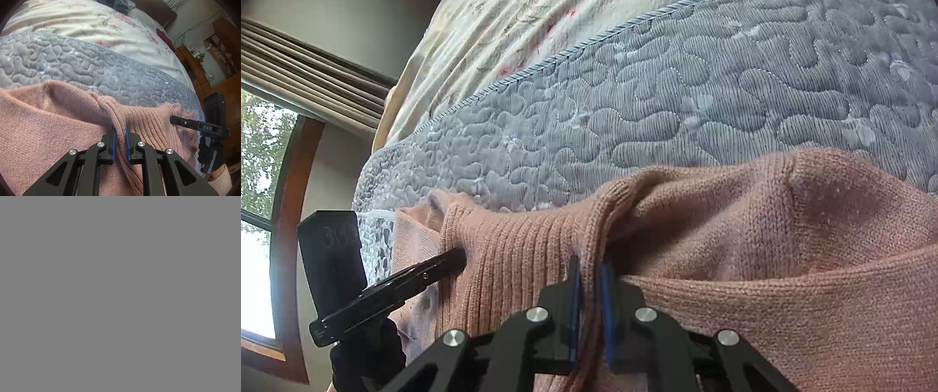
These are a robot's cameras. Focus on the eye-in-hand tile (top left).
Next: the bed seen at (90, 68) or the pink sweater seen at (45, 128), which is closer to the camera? The pink sweater
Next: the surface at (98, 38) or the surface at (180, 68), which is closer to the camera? The surface at (98, 38)
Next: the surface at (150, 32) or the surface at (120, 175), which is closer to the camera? The surface at (120, 175)
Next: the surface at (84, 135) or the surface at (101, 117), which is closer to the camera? The surface at (84, 135)
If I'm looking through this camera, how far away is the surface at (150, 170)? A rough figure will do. ~47 mm
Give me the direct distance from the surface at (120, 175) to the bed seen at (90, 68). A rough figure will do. ~184 mm
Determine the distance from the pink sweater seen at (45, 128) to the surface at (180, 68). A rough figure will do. ~801 mm
